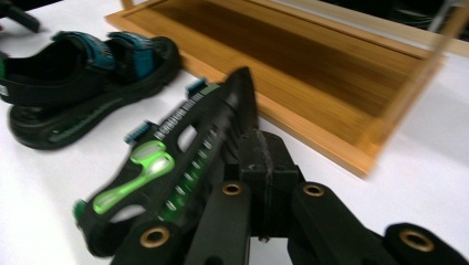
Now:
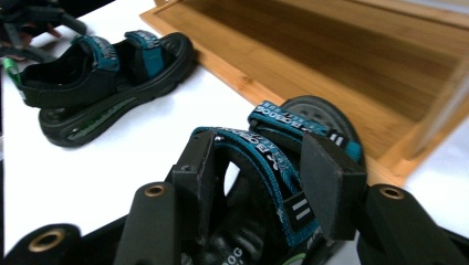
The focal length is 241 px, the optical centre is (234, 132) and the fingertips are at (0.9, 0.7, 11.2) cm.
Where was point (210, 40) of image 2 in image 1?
[190, 46]
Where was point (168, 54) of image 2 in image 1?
[157, 57]
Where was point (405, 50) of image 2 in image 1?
[357, 63]
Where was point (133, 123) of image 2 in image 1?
[121, 123]
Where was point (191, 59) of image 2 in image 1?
[177, 62]
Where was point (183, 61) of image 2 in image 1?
[170, 64]
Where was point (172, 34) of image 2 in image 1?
[157, 38]
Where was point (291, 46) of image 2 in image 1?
[268, 56]
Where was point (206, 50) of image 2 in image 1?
[188, 55]
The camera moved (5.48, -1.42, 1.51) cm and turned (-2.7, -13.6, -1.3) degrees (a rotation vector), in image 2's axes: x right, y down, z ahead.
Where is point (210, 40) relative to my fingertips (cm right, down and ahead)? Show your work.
Same point in image 1: (190, 46)
Lens distortion: small
With the camera's turn undone = (190, 46) rotated by (2.7, 13.6, 1.3) degrees = (250, 34)
Parallax in x = 250 - 210 = 40 px
Pixels from centre = 250 - 234 = 16 px
Depth = (focal length * move right - pixels from centre * move ahead) / parallax = (241 * 5.48 - 16 * 1.51) / 40 = (1320.68 - 24.16) / 40 = 1296.52 / 40 = 32.4 cm
Right of the camera = (x - centre x) * depth / focal length = (210 - 234) * 32.4 / 241 = -3.2 cm
Down from the camera = (y - centre y) * depth / focal length = (40 - 132) * 32.4 / 241 = -12.4 cm
From the fingertips = (right, down, depth) - fingertips = (-3.2, -12.4, 32.4) - (0.9, 0.7, 11.2) = (-4.1, -13.1, 21.2) cm
Would the fingertips close on that exact spot? no
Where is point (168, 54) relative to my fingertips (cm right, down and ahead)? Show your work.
Same point in image 1: (157, 57)
Lens distortion: small
With the camera's turn undone = (157, 57) rotated by (2.7, 13.6, 1.3) degrees = (218, 47)
Parallax in x = 218 - 168 = 50 px
Pixels from centre = 218 - 234 = -16 px
Depth = (focal length * move right - pixels from centre * move ahead) / parallax = (241 * 5.48 - (-16) * 1.51) / 50 = (1320.68 - (-24.16)) / 50 = 1344.84 / 50 = 26.9 cm
Right of the camera = (x - centre x) * depth / focal length = (168 - 234) * 26.9 / 241 = -7.4 cm
Down from the camera = (y - centre y) * depth / focal length = (54 - 132) * 26.9 / 241 = -8.7 cm
From the fingertips = (right, down, depth) - fingertips = (-7.4, -8.7, 26.9) - (0.9, 0.7, 11.2) = (-8.3, -9.4, 15.7) cm
Would the fingertips close on that exact spot? no
